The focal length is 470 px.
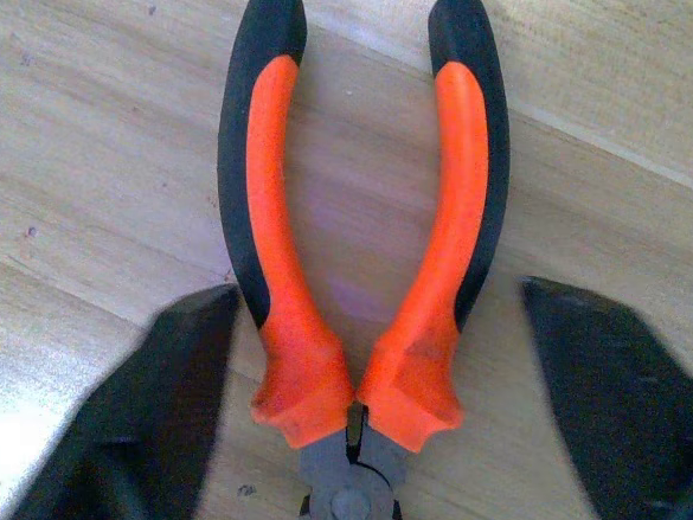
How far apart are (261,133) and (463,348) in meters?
0.065

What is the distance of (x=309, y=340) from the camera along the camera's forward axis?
0.094m

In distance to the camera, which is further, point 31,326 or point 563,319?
point 31,326

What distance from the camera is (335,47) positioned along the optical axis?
10.5cm

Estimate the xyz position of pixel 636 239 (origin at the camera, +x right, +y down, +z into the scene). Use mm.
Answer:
(67, -5, 108)

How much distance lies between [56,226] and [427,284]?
87 millimetres

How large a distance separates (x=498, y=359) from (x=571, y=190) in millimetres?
42

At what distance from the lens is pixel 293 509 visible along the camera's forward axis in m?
0.111

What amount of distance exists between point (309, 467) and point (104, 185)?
78 mm

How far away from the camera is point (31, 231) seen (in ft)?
0.353

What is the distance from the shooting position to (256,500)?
4.34 inches

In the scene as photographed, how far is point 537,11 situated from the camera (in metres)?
0.105

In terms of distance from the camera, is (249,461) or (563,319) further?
(249,461)

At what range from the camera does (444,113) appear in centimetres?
9.8

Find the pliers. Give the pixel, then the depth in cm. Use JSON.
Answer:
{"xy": [464, 173], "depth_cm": 9.4}

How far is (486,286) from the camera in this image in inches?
4.24

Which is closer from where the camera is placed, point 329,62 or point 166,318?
point 166,318

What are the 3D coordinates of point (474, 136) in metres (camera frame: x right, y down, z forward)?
(0.026, -0.025, 0.094)
